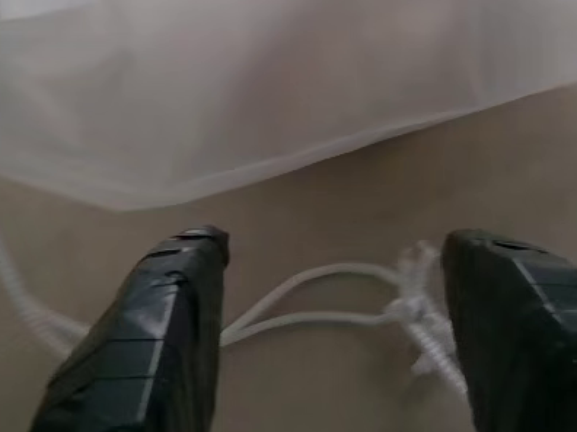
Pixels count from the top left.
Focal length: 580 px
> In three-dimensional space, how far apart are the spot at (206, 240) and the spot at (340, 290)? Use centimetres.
8.4 cm
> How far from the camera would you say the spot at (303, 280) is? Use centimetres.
16.8 cm
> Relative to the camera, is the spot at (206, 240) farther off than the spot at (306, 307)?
no
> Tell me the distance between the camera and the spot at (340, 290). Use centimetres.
16.7 cm
